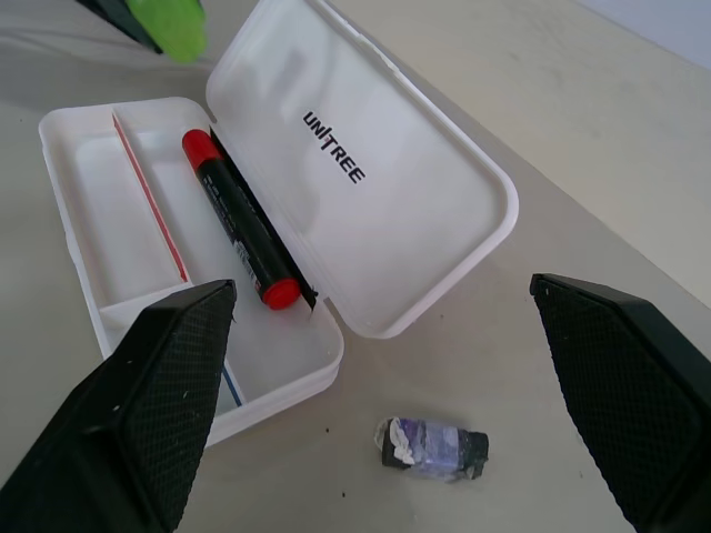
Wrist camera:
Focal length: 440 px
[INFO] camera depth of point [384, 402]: 18.2 cm
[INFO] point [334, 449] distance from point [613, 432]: 11.4 cm
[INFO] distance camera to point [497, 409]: 19.1 cm
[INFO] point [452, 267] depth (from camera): 15.8 cm
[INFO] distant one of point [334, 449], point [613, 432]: point [334, 449]
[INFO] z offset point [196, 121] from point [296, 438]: 9.4 cm
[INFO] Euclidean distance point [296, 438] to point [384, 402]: 3.9 cm
